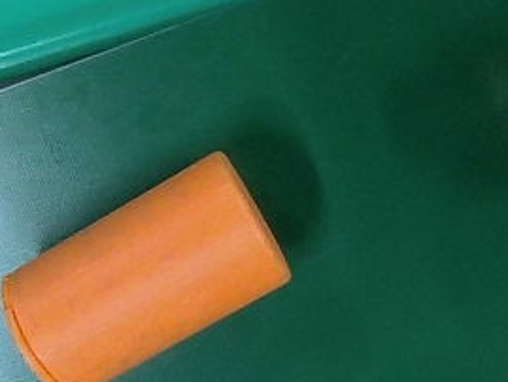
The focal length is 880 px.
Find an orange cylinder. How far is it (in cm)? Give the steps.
Pixel: (186, 254)
Endpoints: (21, 348), (259, 212)
Size in the image = sqrt((259 - 21)**2 + (348 - 212)**2) = 274 px
True size ~ 7.6 cm
Depth = focal length * true size / size in the image = 880 * 7.6 / 274 = 24.4 cm
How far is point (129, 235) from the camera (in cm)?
24.7
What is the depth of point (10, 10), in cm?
35.0
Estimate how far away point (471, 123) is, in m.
0.276
